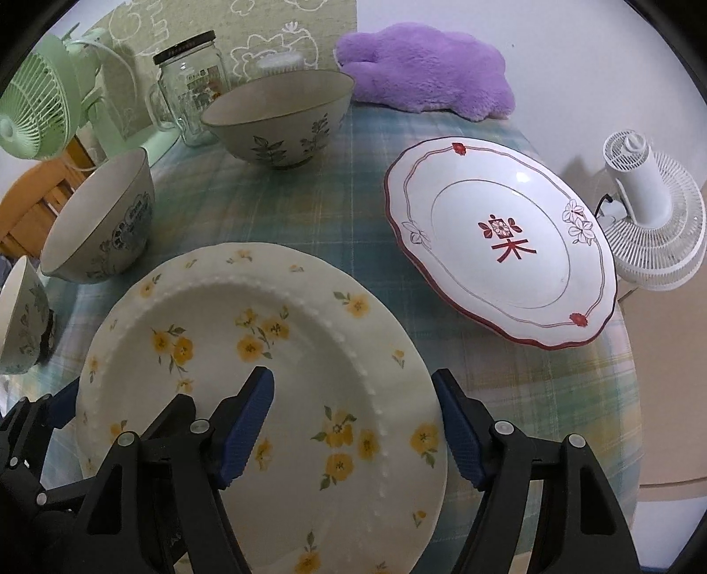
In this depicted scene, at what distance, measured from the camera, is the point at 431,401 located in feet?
0.323

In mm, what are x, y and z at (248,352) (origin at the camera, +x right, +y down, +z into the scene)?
(-54, 26, 134)

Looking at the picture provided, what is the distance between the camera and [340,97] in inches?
5.87

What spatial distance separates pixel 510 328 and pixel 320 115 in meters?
0.172

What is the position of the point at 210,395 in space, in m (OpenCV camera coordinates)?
(-0.077, 0.051, 0.127)

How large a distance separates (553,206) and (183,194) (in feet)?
1.098

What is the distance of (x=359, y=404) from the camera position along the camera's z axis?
0.105 metres

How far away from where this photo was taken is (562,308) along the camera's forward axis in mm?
132

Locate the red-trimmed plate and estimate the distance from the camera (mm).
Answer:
(499,243), 166 mm

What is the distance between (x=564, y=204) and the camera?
0.163 m

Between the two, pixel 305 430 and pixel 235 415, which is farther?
pixel 305 430

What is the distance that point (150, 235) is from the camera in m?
0.192

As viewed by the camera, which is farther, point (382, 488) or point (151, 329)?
point (151, 329)

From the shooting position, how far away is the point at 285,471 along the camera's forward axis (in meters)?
0.110

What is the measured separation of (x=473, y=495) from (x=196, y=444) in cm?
13.1

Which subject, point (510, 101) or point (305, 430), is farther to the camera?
point (510, 101)

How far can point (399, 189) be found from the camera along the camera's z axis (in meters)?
0.153

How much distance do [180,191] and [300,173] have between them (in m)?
0.127
